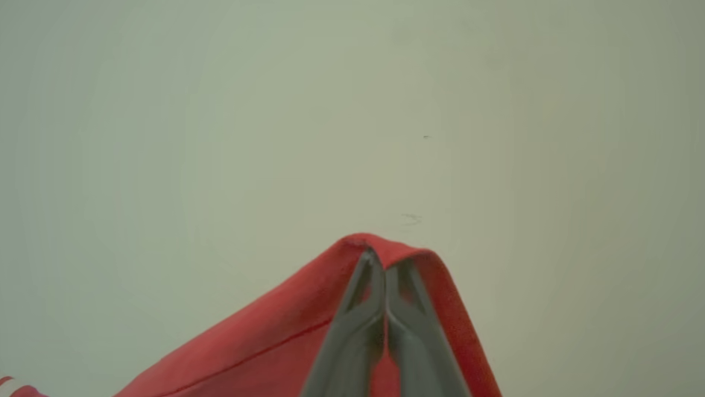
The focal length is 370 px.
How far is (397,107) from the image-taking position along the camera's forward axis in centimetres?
48.5

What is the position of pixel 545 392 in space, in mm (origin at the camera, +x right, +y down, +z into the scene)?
(233, 234, 394)

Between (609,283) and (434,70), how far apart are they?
34.0 centimetres

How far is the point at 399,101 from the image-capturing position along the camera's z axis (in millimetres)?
486

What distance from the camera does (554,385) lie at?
0.392 m

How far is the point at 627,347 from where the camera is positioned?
0.368 m

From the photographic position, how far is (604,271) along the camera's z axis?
15.50 inches

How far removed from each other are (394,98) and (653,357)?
440 mm

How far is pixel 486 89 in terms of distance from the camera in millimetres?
475

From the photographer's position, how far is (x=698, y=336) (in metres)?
0.340

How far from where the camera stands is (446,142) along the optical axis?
0.477 meters

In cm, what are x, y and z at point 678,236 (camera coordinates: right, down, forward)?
(36.8, 3.9, 36.7)

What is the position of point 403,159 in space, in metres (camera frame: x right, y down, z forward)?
(0.067, -0.051, 0.486)

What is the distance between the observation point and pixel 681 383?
338mm

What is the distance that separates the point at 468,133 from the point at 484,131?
2.1cm
